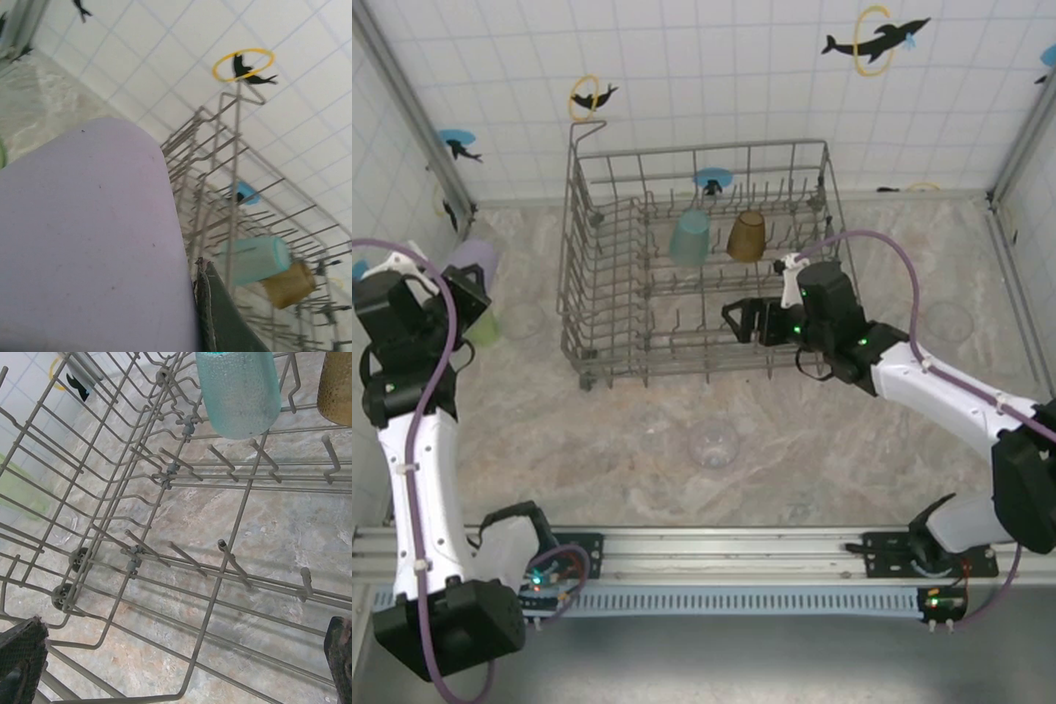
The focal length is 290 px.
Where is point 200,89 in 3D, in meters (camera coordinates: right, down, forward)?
(0.047, -0.166, 0.550)

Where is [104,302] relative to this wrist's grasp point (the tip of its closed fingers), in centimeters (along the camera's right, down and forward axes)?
(-2.2, -0.4, -2.7)

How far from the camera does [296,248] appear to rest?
2.537 ft

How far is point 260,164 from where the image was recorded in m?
0.64

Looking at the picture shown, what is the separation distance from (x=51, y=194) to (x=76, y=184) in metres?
0.01

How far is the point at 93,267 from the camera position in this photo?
0.241 feet

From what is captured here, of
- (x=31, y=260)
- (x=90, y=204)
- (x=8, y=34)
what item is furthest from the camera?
(x=8, y=34)

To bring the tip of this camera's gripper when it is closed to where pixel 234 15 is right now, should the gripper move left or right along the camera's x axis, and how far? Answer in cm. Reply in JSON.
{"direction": "right", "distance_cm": 8.8}

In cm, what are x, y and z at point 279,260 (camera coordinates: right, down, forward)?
(16.1, 13.2, 44.1)

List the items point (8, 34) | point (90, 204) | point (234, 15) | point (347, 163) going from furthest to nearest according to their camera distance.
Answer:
1. point (347, 163)
2. point (8, 34)
3. point (234, 15)
4. point (90, 204)

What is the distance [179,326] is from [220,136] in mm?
560

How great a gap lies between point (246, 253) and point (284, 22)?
0.37 metres

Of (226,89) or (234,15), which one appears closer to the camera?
(234,15)

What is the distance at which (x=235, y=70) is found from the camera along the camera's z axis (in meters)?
0.51

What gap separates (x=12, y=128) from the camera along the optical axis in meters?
0.43

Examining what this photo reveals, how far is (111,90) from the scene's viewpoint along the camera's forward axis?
59.3cm

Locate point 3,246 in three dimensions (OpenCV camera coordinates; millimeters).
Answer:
(-39, 16, 66)

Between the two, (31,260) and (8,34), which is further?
(8,34)

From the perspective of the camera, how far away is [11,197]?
7.8cm

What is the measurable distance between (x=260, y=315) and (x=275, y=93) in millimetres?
429

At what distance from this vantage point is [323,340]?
0.65 metres

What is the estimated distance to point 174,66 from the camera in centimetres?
53.2

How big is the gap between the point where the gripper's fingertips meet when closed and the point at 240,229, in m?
0.60

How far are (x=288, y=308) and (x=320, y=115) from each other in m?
0.41

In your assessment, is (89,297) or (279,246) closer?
(89,297)

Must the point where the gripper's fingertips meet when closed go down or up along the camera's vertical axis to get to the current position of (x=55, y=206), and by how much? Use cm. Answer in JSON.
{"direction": "up", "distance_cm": 2.5}

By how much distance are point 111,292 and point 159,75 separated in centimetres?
52.6
